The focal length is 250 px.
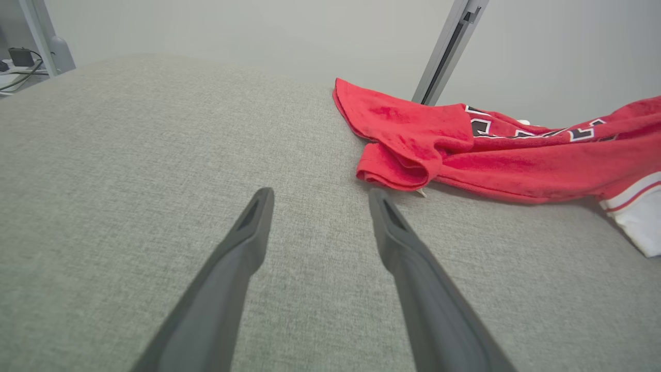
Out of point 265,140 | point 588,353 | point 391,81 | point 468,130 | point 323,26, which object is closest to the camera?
point 588,353

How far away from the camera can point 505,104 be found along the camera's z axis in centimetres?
68.0

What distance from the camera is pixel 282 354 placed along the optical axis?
0.116 metres

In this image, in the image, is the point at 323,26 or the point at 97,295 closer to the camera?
the point at 97,295

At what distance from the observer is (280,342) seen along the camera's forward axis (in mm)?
119

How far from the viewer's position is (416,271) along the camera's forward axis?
0.067 meters

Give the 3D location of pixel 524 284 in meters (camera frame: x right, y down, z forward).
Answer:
(0.131, 0.072, 0.165)

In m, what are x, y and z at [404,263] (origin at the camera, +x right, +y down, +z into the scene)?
(0.021, 0.024, 0.071)

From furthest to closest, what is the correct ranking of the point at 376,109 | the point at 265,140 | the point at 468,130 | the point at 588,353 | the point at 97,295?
the point at 376,109 > the point at 468,130 > the point at 265,140 > the point at 588,353 > the point at 97,295

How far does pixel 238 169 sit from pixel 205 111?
0.097 m

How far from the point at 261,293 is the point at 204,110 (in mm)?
199

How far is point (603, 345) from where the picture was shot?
144 mm

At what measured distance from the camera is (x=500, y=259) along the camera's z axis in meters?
0.177

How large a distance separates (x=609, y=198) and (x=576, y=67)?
1.884 ft

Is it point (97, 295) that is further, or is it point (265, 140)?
point (265, 140)

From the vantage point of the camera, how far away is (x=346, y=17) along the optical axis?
0.575 meters

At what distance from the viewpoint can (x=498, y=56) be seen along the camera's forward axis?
60.7cm

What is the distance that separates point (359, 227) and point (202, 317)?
0.417 feet

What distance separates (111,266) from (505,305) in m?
0.227

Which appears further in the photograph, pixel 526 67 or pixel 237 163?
pixel 526 67

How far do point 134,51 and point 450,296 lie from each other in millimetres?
907

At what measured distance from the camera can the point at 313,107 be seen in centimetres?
30.5

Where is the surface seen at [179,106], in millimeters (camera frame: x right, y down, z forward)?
(-152, -73, 252)
